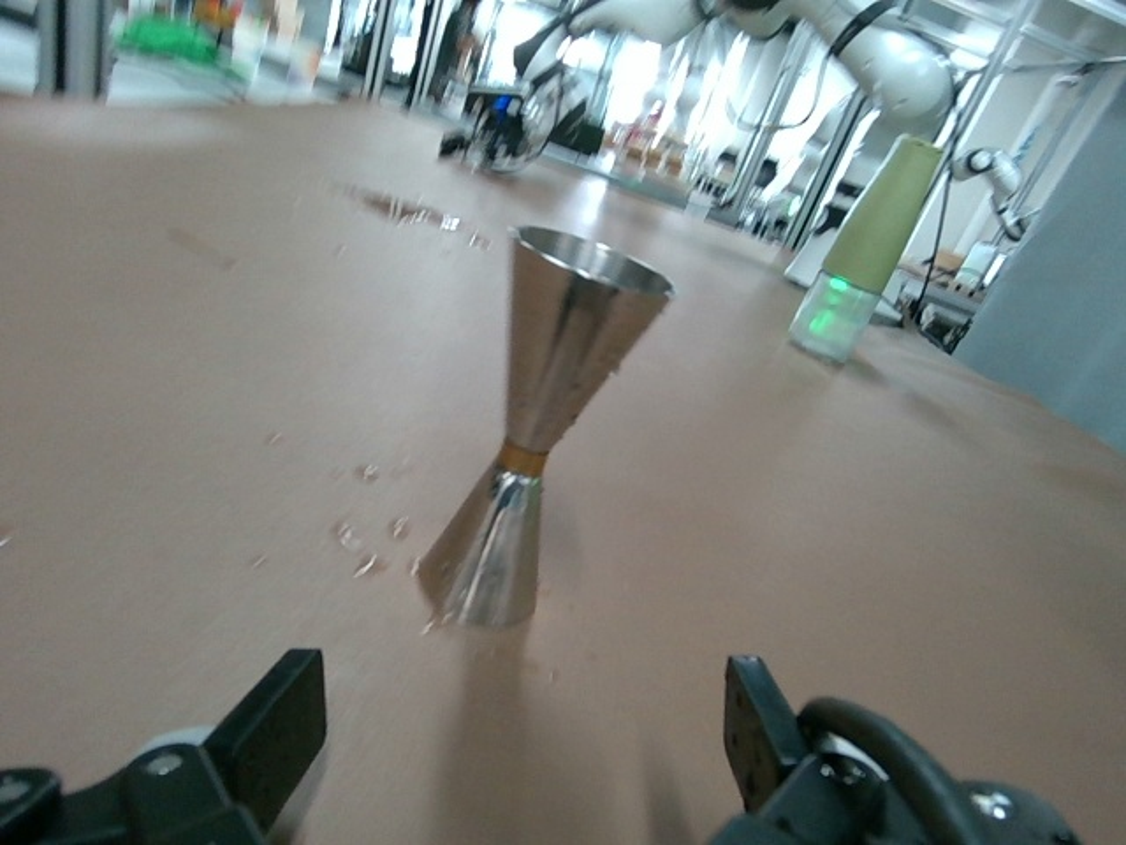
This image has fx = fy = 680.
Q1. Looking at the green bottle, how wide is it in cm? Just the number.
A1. 6.4

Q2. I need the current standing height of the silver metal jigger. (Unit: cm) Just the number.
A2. 11.6

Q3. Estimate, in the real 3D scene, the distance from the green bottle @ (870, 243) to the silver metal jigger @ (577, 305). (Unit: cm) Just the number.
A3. 62.9

